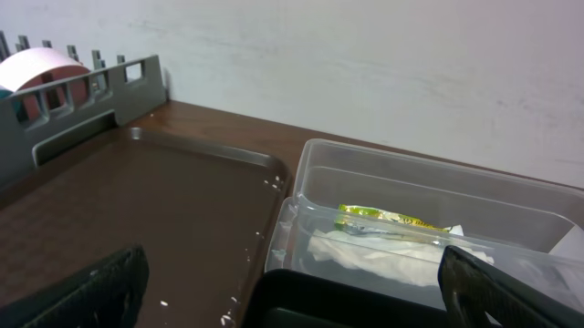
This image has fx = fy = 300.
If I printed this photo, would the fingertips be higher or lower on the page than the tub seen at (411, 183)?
Lower.
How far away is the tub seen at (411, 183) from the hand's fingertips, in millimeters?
295 mm.
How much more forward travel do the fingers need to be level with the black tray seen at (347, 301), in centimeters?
10.3 cm.
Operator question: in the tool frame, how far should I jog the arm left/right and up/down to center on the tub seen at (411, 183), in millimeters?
Right: 143 mm, down: 97 mm.
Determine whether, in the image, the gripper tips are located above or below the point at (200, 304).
Above.
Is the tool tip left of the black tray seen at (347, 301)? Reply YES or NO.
YES.
